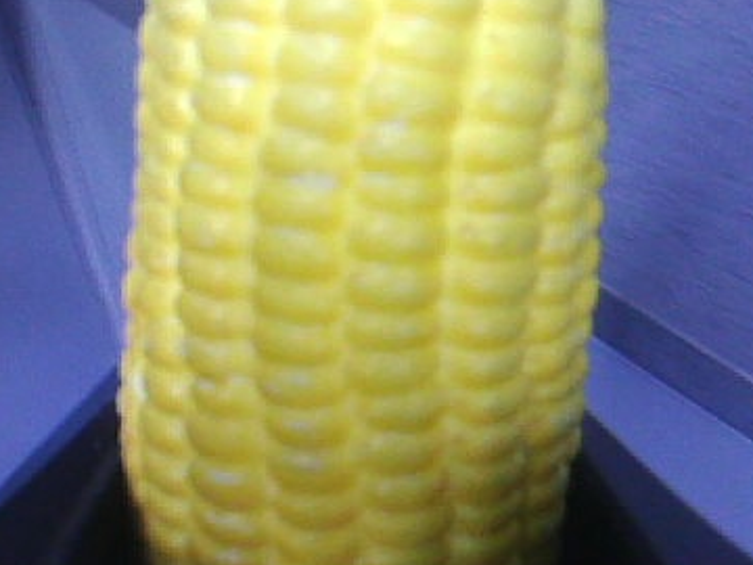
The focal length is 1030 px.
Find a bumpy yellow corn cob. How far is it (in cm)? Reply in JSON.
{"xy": [364, 250], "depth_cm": 8.7}
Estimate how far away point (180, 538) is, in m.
0.095
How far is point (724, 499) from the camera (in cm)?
53.1
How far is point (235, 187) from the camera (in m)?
0.088
